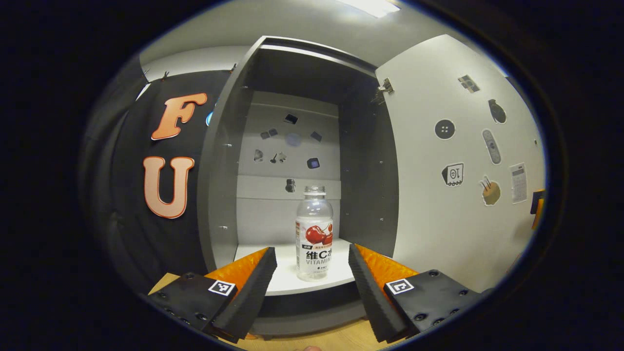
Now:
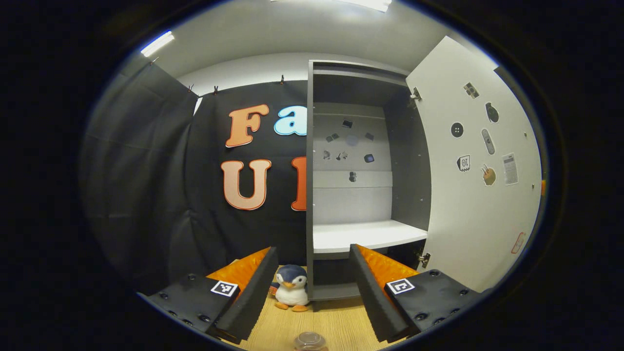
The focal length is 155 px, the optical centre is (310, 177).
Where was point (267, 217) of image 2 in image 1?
[189, 230]
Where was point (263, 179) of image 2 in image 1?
[184, 181]
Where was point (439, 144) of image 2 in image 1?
[415, 147]
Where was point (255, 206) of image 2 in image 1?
[175, 215]
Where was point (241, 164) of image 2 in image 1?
[162, 161]
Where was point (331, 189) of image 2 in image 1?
[261, 200]
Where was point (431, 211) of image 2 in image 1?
[398, 234]
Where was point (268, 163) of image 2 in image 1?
[190, 161]
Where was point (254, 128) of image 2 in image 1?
[185, 119]
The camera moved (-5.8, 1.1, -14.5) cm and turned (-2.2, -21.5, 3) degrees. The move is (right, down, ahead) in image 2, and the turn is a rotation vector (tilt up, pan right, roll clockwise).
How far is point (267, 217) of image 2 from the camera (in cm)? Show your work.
Match in image 1: (189, 230)
Lens distortion: too large to triangulate
Depth: about 79.1 cm
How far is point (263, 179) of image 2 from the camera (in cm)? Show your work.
Match in image 1: (184, 181)
Lens distortion: too large to triangulate
Depth: about 81.2 cm
